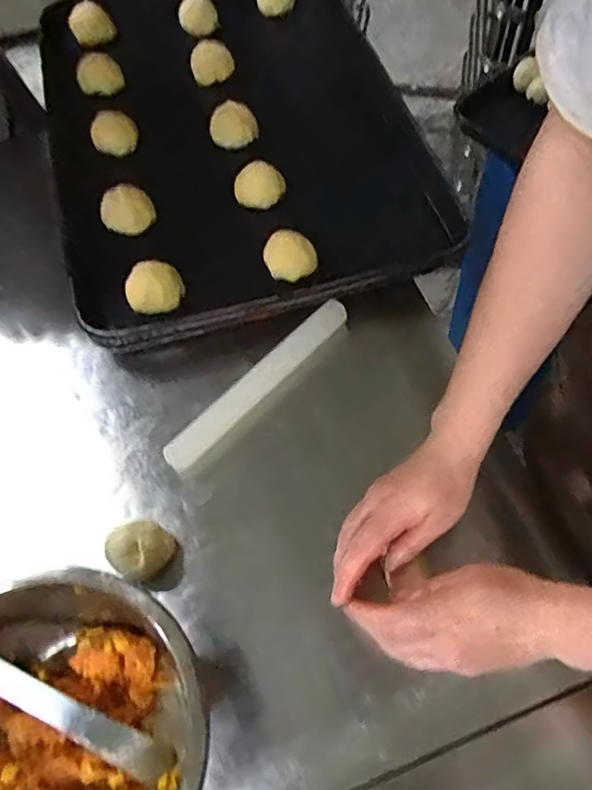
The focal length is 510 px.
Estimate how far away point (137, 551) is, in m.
0.393
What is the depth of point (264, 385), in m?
0.463
